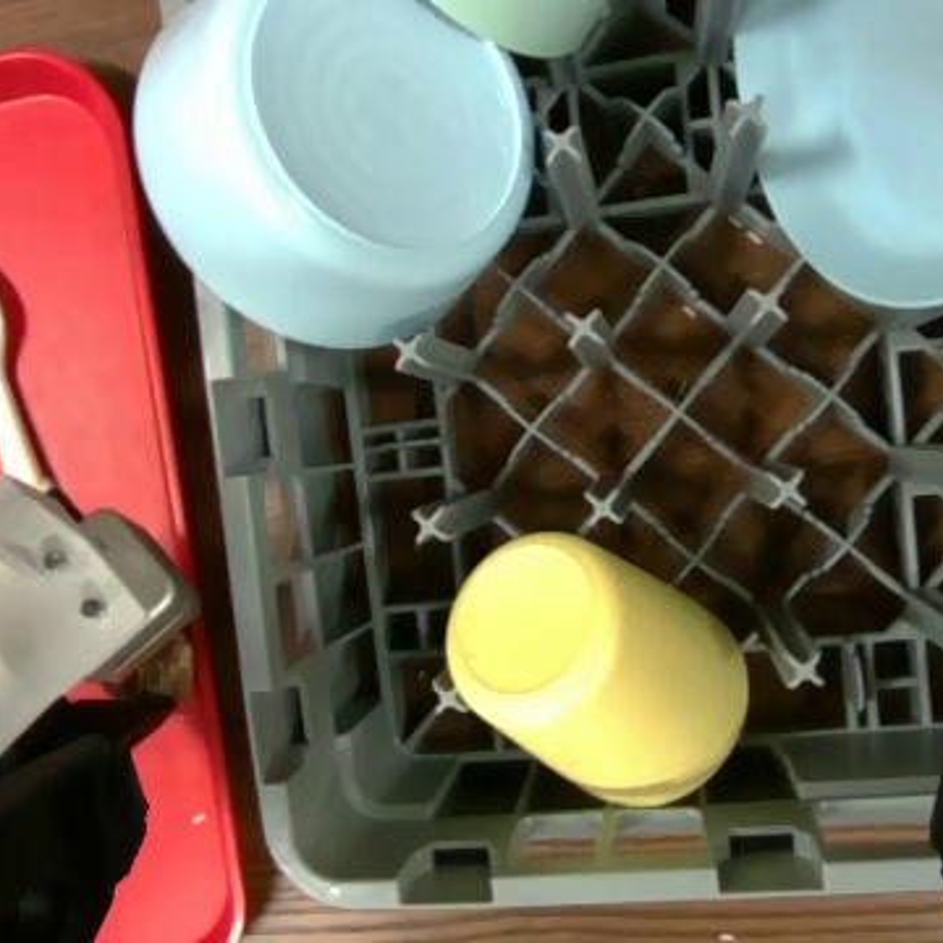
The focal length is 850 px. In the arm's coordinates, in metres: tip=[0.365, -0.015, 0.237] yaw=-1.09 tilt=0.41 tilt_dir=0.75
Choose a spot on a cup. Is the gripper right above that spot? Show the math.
Cup: pixel (595, 664)
Spot straight below the gripper: (592, 579)
Offset right in the image ≈ 0.002 m
Offset up in the image ≈ -0.022 m
Image right, in the arm's axes = (cos(yaw), sin(yaw)) = (cos(-1.09), sin(-1.09)) = (0.462, -0.887)
Image up, in the arm's axes = (-sin(yaw), cos(yaw)) = (0.887, 0.462)
Move = offset right × image right + offset up × image up = 0.002 × (0.462, -0.887) + (-0.022) × (0.887, 0.462) = (-0.019, -0.012) m
Target = tip + move = (0.365, -0.015) + (-0.019, -0.012) = (0.346, -0.027) m
Length of the move = √((-0.019)² + (-0.012)²) = 0.022 m
Lined up (within 0.02 m)? 0.022 ≥ 0.02, so no
